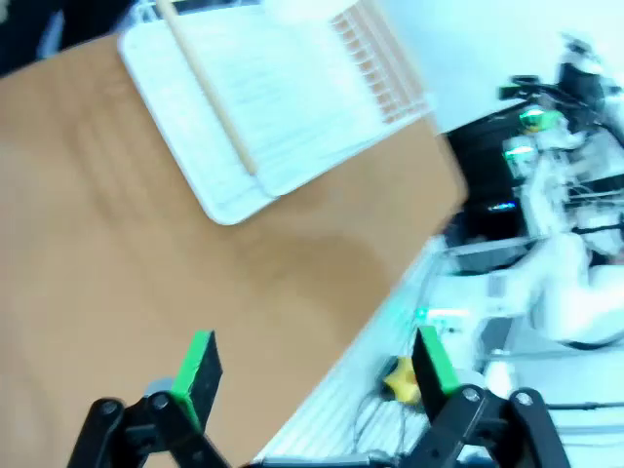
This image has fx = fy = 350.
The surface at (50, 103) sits 12.4 inches from the camera.
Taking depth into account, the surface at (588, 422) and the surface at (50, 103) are 99.8 inches apart.
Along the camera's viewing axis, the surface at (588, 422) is 55.0 inches out.
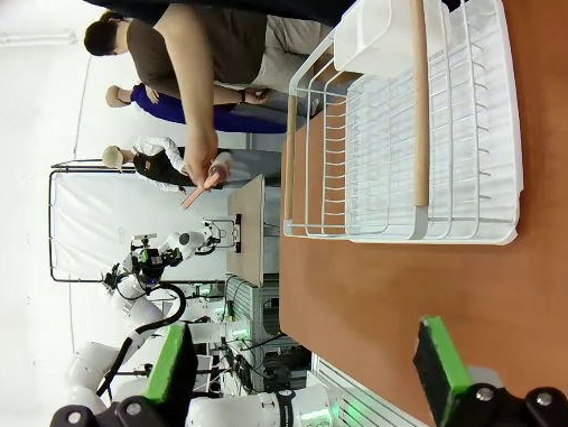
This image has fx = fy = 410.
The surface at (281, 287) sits 49.4 inches from the camera.
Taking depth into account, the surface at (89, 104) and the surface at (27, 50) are 34.3 inches apart.
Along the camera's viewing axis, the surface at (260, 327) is 82.6 inches out.
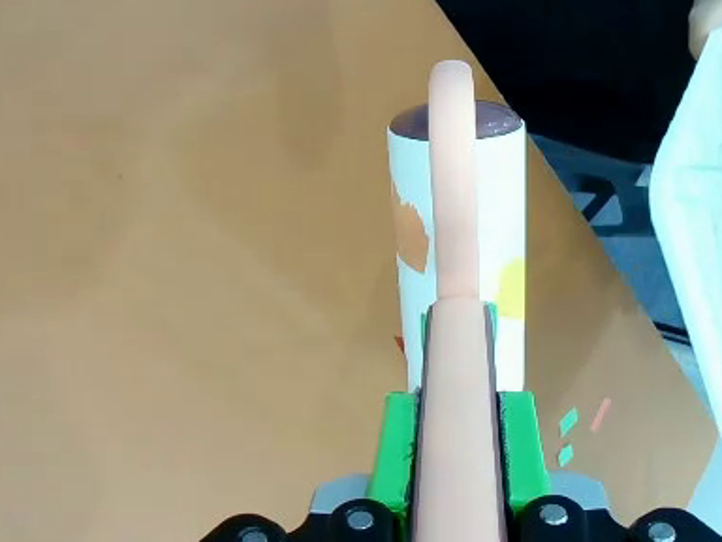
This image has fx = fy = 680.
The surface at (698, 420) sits 36.4 inches from the camera.
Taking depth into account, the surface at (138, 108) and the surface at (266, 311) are 6.3 inches apart.
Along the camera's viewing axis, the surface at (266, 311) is 18.0 inches out.
